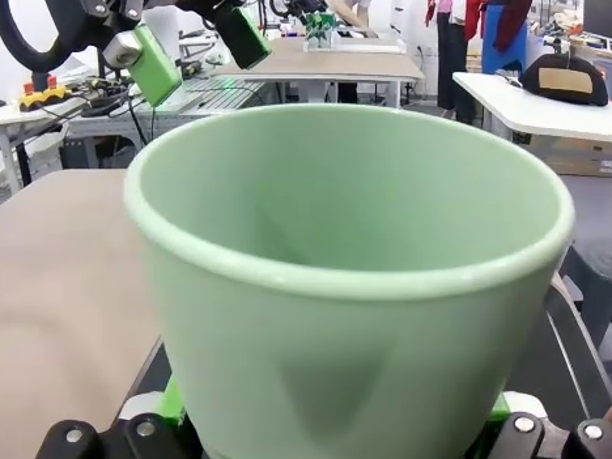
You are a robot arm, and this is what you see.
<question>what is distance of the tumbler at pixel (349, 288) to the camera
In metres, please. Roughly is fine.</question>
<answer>0.06 metres</answer>
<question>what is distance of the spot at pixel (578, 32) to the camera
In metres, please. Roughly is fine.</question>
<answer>3.29 metres</answer>
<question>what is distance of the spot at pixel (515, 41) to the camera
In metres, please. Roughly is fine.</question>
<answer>2.93 metres</answer>
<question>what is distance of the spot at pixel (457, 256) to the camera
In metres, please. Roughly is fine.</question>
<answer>0.12 metres</answer>
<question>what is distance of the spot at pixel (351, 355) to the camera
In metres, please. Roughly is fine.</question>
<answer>0.06 metres</answer>
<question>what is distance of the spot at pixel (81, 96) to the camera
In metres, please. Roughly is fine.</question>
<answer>1.63 metres</answer>
